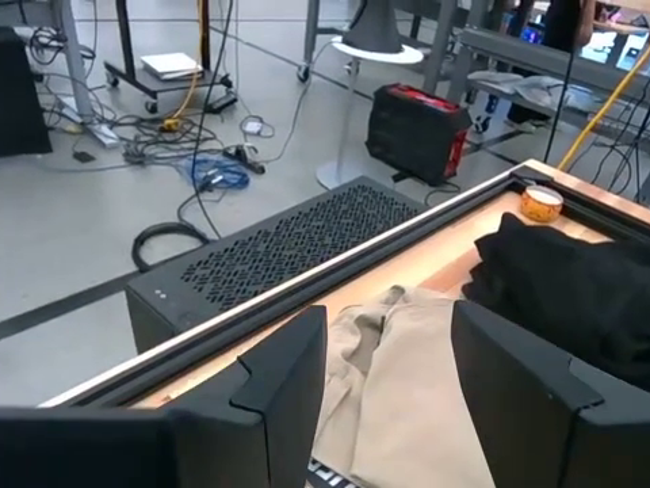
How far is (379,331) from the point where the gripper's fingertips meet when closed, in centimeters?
30.7

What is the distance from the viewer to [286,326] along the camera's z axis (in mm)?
90

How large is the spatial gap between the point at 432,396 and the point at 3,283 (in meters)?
1.610

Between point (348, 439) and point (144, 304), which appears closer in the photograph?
point (348, 439)

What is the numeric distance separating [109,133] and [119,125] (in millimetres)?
176

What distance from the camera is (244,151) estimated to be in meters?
2.502

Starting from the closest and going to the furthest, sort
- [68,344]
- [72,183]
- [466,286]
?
[466,286]
[68,344]
[72,183]

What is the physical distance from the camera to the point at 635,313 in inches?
15.73

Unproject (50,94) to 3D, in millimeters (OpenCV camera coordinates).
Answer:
(-1478, -809, 2469)

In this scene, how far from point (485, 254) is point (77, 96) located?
8.191 ft

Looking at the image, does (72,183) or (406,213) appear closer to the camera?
(406,213)

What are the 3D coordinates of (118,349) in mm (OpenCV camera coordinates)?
(-599, 306, 1312)

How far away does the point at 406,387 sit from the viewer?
0.332m

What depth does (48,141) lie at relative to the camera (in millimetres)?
2234

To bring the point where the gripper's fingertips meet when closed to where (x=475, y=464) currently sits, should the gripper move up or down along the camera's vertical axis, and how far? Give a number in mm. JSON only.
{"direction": "down", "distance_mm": 118}

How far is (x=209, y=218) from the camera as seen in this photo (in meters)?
1.936

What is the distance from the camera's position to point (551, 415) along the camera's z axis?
0.199 ft

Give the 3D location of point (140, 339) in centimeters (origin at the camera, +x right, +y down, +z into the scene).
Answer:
(-28.4, 14.8, 69.5)

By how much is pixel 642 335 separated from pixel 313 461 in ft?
1.062

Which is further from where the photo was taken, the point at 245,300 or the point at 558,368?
the point at 245,300

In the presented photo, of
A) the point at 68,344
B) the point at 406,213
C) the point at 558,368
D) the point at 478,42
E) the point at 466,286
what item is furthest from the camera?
the point at 478,42

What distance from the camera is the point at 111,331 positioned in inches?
53.81

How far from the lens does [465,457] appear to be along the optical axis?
27.1 centimetres

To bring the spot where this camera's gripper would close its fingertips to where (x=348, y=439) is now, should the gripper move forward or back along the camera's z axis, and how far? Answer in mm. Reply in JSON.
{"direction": "forward", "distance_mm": 203}

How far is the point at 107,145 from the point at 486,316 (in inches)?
102.62

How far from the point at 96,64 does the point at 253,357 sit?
341.2 cm

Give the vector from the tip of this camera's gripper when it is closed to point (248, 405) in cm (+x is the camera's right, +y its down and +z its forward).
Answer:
(-2.8, 0.1, -4.8)
